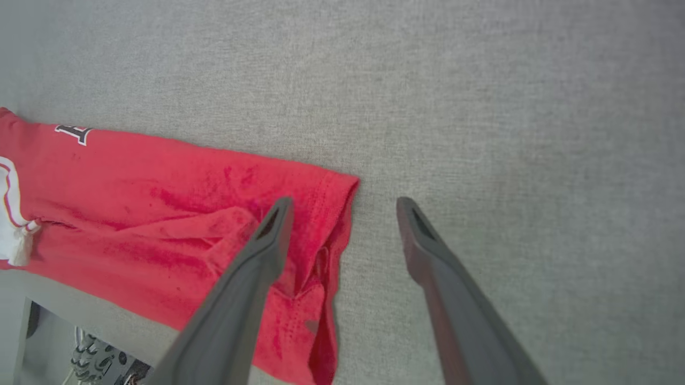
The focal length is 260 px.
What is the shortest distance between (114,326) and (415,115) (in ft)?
1.005

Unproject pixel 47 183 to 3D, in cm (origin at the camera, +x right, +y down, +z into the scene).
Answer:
(-27.7, -0.4, 23.4)

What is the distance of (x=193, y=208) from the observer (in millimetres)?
179

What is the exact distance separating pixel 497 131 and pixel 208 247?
0.186 m

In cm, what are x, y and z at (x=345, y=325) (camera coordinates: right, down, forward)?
(0.3, 8.1, 15.3)

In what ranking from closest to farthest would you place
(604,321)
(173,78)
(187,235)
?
(604,321)
(187,235)
(173,78)

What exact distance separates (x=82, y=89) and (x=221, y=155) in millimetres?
209

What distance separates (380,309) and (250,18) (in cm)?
21.7

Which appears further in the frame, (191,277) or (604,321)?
(191,277)

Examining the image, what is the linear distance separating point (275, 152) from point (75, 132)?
202 millimetres

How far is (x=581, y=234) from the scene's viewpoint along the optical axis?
4.75 inches

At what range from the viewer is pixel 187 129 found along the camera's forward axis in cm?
19.6

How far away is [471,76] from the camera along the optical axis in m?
0.140

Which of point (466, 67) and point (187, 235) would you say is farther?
point (187, 235)

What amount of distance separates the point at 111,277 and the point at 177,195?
0.097m

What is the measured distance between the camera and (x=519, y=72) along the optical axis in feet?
0.439

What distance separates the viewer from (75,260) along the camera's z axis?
21.1 cm

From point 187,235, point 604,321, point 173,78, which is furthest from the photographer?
point 173,78

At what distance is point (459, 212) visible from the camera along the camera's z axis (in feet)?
0.448

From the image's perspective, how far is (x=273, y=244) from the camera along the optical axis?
0.273 feet

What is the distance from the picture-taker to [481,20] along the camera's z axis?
0.142 metres

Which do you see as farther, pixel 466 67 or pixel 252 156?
pixel 252 156

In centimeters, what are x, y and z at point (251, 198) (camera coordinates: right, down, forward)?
(-5.5, 0.6, 16.2)
